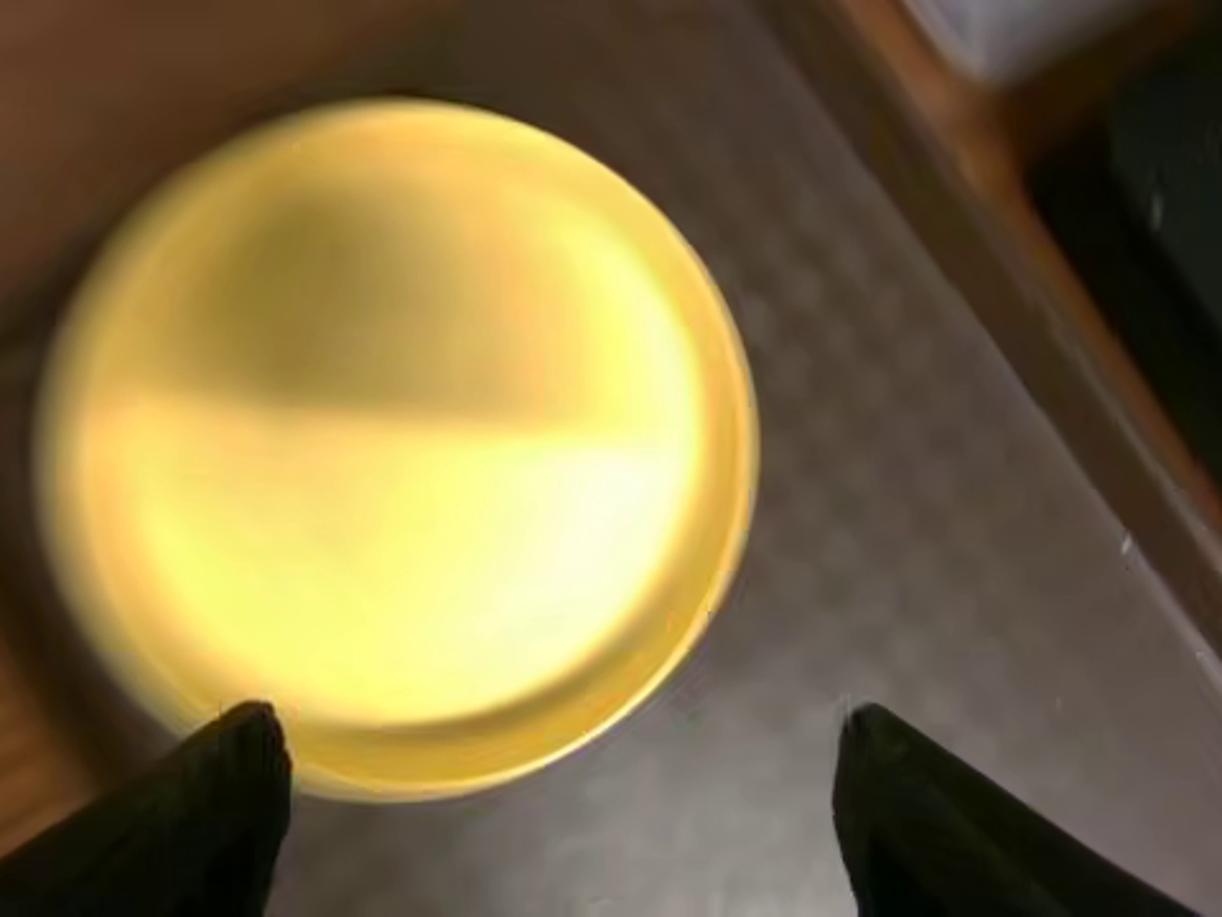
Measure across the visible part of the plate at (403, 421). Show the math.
Actual span ≈ 20.8 cm
Edges: (72, 302), (722, 596)
Span in the image = √((722 − 72)² + (596 − 302)²) = 713 px
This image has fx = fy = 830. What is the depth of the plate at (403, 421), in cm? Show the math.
Distance = focal length × actual span / span in the image = 830 × 20.8 / 713 = 24.2 cm
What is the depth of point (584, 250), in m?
0.24
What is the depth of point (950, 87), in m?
0.26
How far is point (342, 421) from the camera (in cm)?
23.7
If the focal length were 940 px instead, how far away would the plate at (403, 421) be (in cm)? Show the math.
Distance = focal length × actual span / span in the image = 940 × 20.8 / 713 = 27.4 cm
